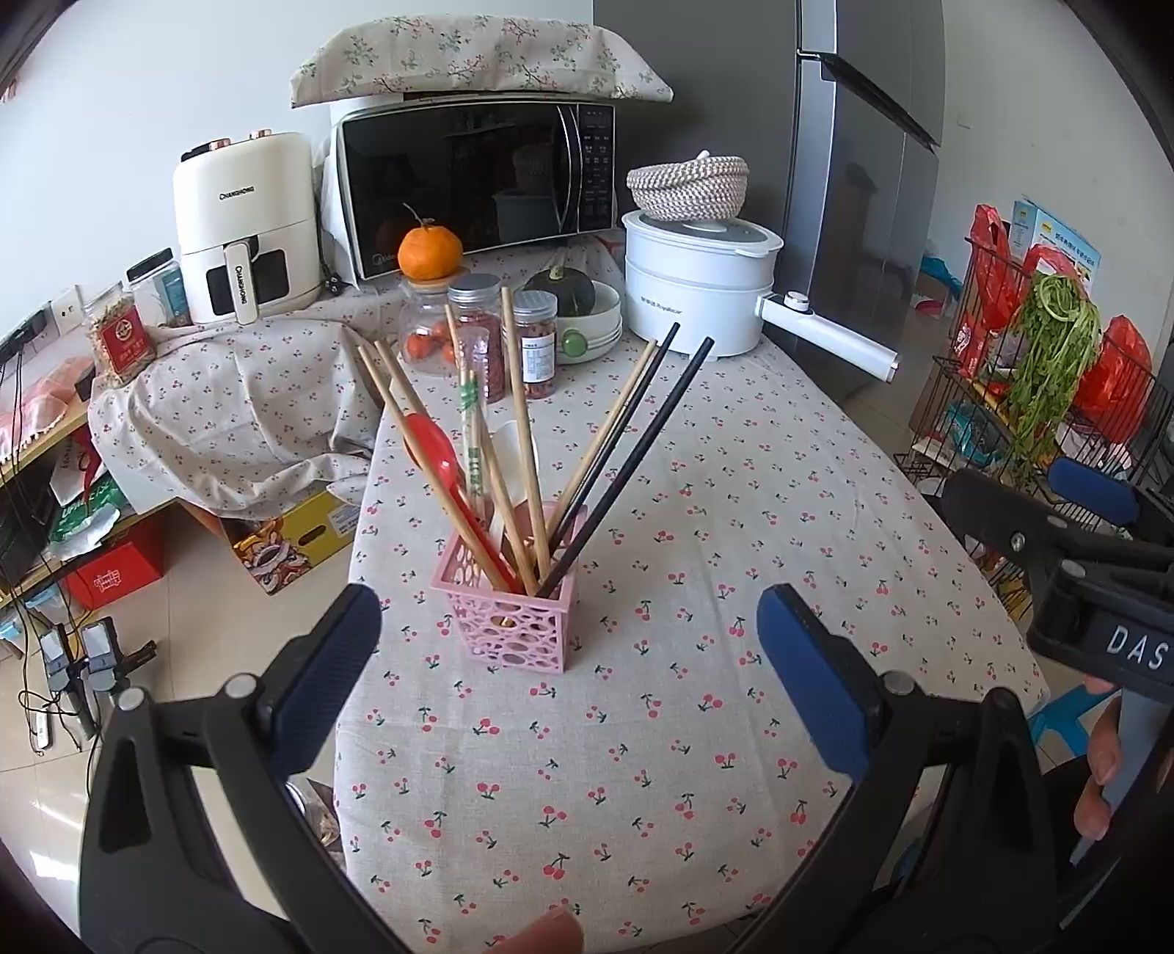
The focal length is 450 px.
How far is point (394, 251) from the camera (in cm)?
56.4
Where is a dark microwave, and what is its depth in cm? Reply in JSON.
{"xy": [507, 170], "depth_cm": 58.2}
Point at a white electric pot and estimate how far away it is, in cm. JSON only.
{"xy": [703, 276], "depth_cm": 52.2}
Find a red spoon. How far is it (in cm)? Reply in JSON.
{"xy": [434, 442], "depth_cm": 25.1}
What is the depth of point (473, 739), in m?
0.249
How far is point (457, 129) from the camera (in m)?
0.497
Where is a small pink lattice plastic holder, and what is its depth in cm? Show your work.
Location: (503, 627)
Edge pixels: (430, 586), (569, 626)
Span in the image = sqrt((569 - 430)^2 + (626 - 586)^2) = 145 px
Actual span: about 7.9 cm
Depth = focal length * actual span / span in the image = 450 * 7.9 / 145 = 24.5 cm
